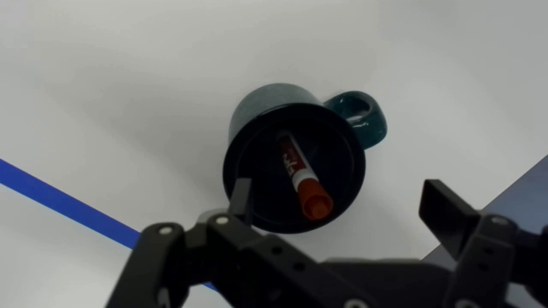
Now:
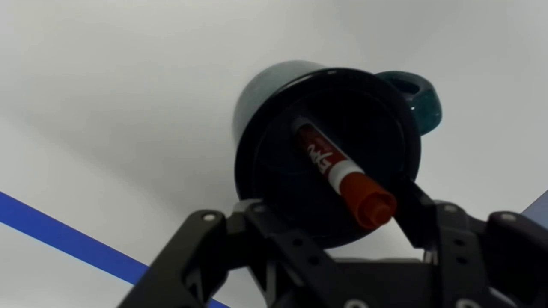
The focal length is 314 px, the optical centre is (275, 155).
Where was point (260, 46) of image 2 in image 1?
[249, 73]
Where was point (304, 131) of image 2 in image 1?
[282, 141]
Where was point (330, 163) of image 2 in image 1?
[294, 170]
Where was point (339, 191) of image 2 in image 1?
[297, 191]
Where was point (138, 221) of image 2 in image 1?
[156, 210]
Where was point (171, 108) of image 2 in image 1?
[180, 121]
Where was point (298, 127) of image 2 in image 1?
[279, 137]
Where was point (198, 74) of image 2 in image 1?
[200, 95]
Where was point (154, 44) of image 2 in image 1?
[165, 73]
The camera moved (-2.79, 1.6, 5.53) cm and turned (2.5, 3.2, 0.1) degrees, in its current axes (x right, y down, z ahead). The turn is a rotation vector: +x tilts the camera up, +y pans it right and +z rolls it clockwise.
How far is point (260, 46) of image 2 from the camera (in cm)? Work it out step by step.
Match in image 1: (249, 73)
Lens distortion: small
Without the rotation = (249, 73) rotated by (-2.5, -3.2, -0.1) degrees = (231, 87)
Disparity in y = 87 - 46 = 41 px
Pixels from centre = 87 - 155 = -68 px
Depth = (focal length * move down - pixels from centre * move ahead) / disparity = (314 * 1.6 - (-68) * 5.53) / 41 = (502.4 - (-376.04)) / 41 = 878.44 / 41 = 21.4 cm
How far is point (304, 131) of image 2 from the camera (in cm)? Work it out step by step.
Match in image 1: (282, 141)
Lens distortion: small
Without the rotation = (282, 141) rotated by (-2.5, -3.2, -0.1) degrees = (264, 155)
Disparity in x = 264 - 304 = -40 px
Pixels from centre = 264 - 275 = -11 px
Depth = (focal length * move right - pixels from centre * move ahead) / disparity = (314 * (-2.79) - (-11) * 5.53) / (-40) = (-876.06 - (-60.83)) / (-40) = -815.23 / (-40) = 20.4 cm
